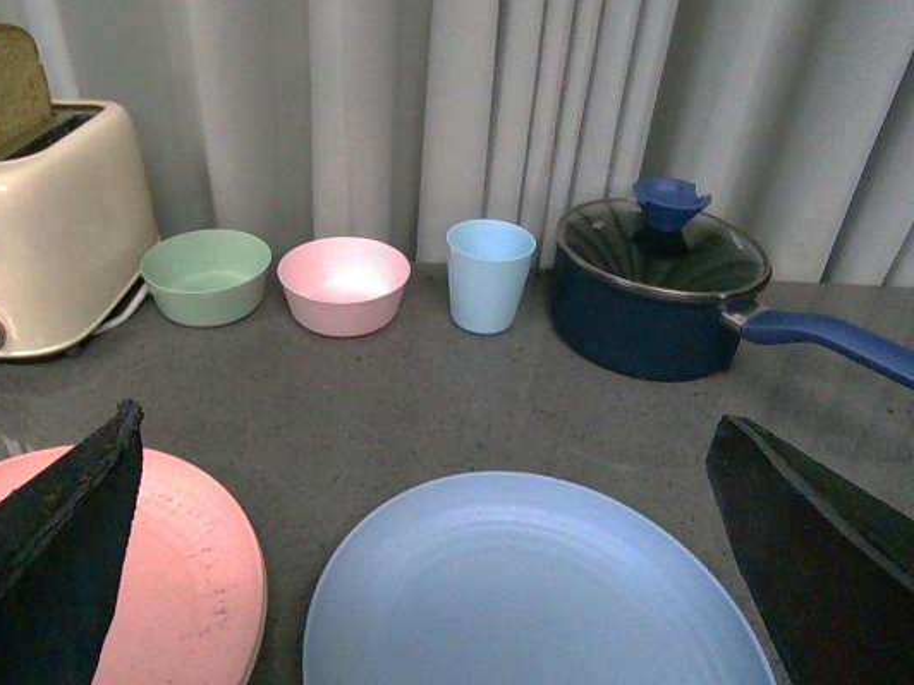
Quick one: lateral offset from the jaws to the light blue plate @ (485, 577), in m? Right 0.059 meters.
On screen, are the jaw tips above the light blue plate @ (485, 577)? Yes.
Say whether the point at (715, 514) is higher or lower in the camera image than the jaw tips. Lower.
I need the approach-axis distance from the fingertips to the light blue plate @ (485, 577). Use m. 0.173 meters.
